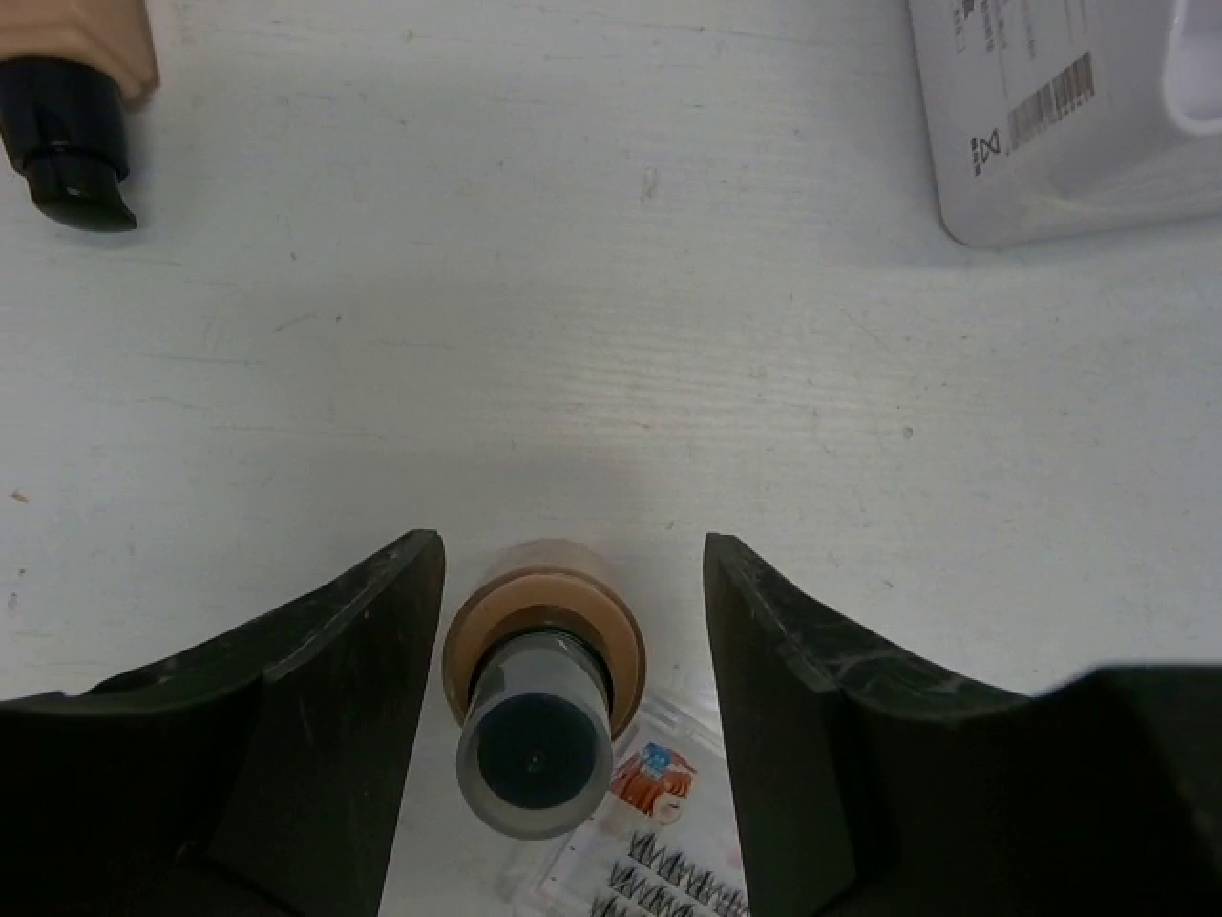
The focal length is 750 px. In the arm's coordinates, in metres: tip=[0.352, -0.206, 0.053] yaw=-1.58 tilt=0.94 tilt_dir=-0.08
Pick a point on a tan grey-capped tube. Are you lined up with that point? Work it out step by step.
Tan grey-capped tube: at (545, 660)
Going straight down, the gripper lands at: (563, 542)
Gap right in the image ≈ -0.005 m
Gap up in the image ≈ -0.012 m
Image right, in the arm's axes = (cos(yaw), sin(yaw)) = (cos(-1.58), sin(-1.58)) = (-0.009, -1.000)
Image up, in the arm's axes = (-sin(yaw), cos(yaw)) = (1.000, -0.009)
Move = gap right × image right + gap up × image up = -0.005 × (-0.009, -1.000) + (-0.012) × (1.000, -0.009) = (-0.012, 0.005) m
Target = tip + move = (0.352, -0.206) + (-0.012, 0.005) = (0.340, -0.201) m
Distance to move = √((-0.012)² + 0.005²) = 0.013 m
Lined up (within 0.02 m)? 0.013 < 0.02, so yes
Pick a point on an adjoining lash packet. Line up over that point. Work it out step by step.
Adjoining lash packet: at (659, 841)
Going straight down, the gripper lands at: (563, 542)
Gap right in the image ≈ 0.024 m
Gap up in the image ≈ -0.072 m
Image right, in the arm's axes = (cos(yaw), sin(yaw)) = (cos(-1.58), sin(-1.58)) = (-0.009, -1.000)
Image up, in the arm's axes = (-sin(yaw), cos(yaw)) = (1.000, -0.009)
Move = gap right × image right + gap up × image up = 0.024 × (-0.009, -1.000) + (-0.072) × (1.000, -0.009) = (-0.072, -0.023) m
Target = tip + move = (0.352, -0.206) + (-0.072, -0.023) = (0.280, -0.229) m
Distance to move = √((-0.072)² + (-0.023)²) = 0.076 m
Lined up already (within 0.02 m)? 0.076 ≥ 0.02, so no
